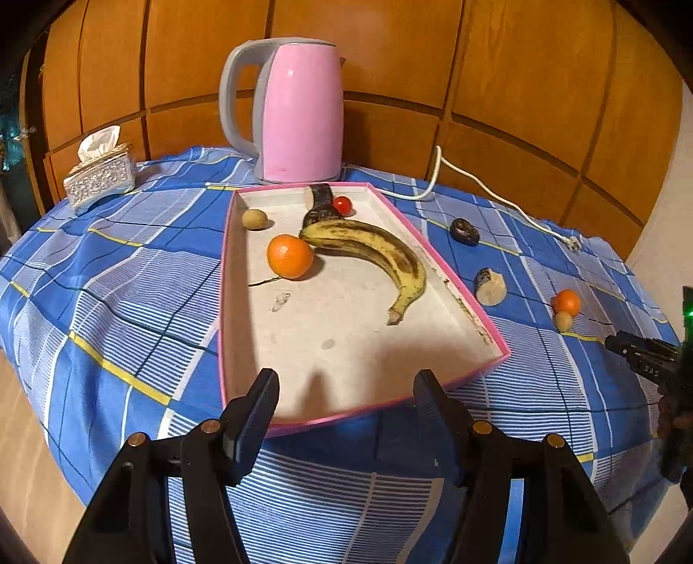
Please report the distance between the lens and the point at x=362, y=208. (Unit: mm)
Answer:
359
From the camera, how far is the point at x=225, y=352? (Unit: mm)
Answer:
143
Does the point at x=397, y=232 lie farther from the camera than the point at x=279, y=445? Write 1 for yes and 0 for no.
Answer:
1
Tell me the distance from the camera to the point at x=223, y=97. (Unit: mm)
Answer:
267
From the point at x=291, y=485, how far is the point at x=225, y=352? (Unit: mm)
Answer:
86
